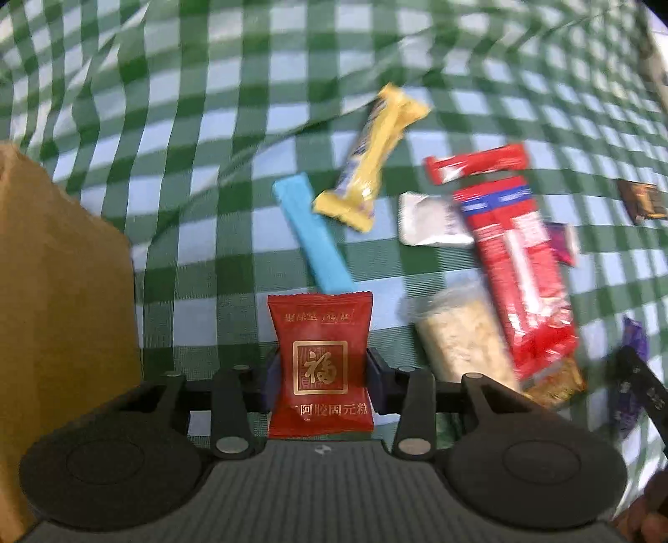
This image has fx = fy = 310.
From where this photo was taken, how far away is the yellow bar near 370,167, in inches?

7.8 inches from the camera.

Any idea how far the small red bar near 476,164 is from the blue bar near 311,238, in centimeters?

The distance is about 15.1 centimeters.

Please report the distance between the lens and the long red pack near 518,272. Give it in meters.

Estimated at 0.186 meters.

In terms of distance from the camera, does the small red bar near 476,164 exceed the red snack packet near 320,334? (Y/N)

Y

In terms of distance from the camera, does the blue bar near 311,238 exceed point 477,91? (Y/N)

N

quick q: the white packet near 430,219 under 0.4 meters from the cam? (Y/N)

Y

